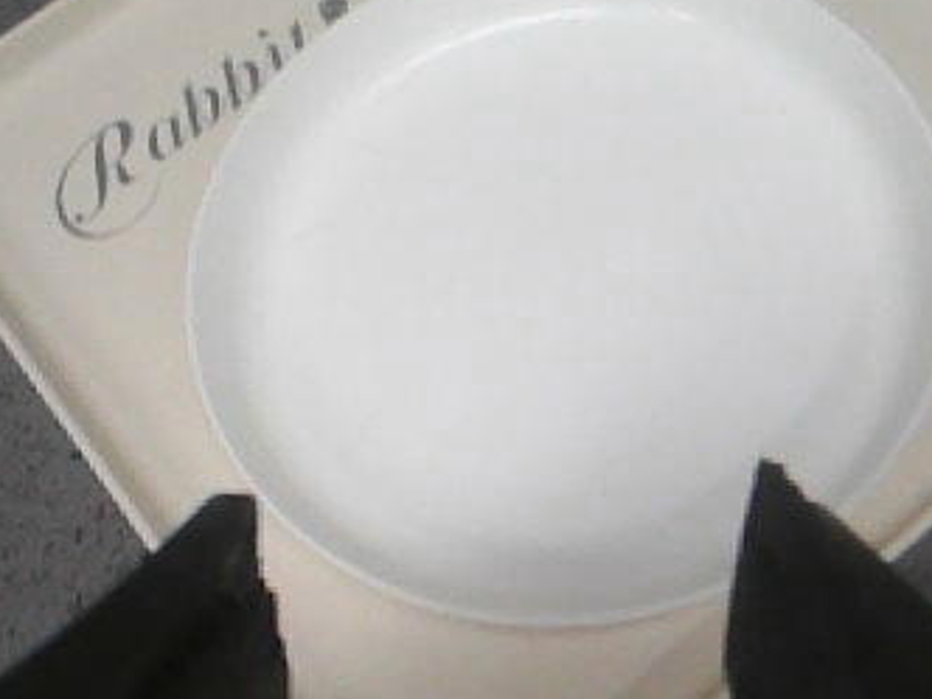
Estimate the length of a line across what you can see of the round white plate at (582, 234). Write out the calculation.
True span ≈ 18.1 cm
Opposite edges: (255, 490), (886, 65)
Span in pixels = √((886 − 255)² + (490 − 65)²) = 761 px
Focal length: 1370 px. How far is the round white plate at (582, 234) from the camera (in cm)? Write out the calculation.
Distance from the camera = focal length × true span ÷ span in pixels = 1370 × 18.1 ÷ 761 = 32.6 cm
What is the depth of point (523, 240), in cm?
34.5
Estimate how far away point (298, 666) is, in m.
0.31
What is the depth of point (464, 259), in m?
0.34
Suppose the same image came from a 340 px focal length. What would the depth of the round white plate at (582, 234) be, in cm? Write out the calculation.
Distance from the camera = focal length × true span ÷ span in pixels = 340 × 18.1 ÷ 761 = 8.1 cm
